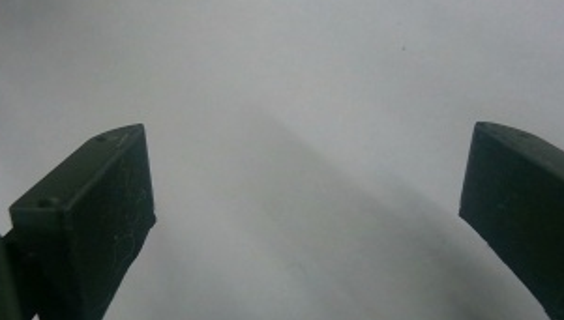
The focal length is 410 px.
### Check: pixel [465, 261] nearer than 20cm to camera?
a: Yes b: No
a

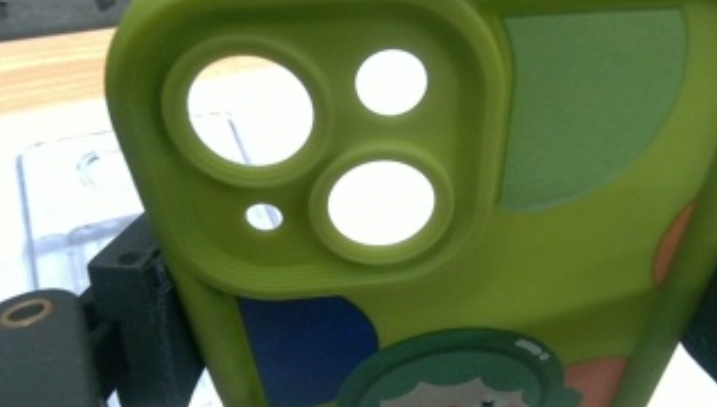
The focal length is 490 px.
### Check: pixel [50, 165] nearer than 71cm to camera?
a: Yes b: No
a

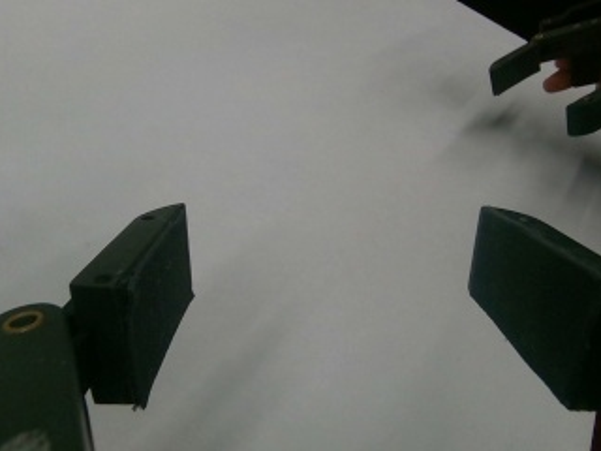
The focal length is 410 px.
### Check: pixel [363, 81] nearer than 10cm to camera?
a: Yes b: No
b

